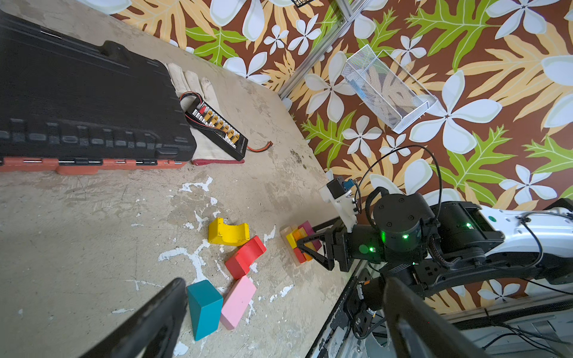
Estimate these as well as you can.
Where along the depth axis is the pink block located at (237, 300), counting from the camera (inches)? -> Somewhere near 11.0 inches.
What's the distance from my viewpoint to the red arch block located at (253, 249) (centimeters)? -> Close to 33.6 centimeters.
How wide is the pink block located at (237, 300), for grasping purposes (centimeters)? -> Somewhere near 3.4 centimeters.
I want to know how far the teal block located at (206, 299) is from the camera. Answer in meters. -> It's 0.244 meters away.
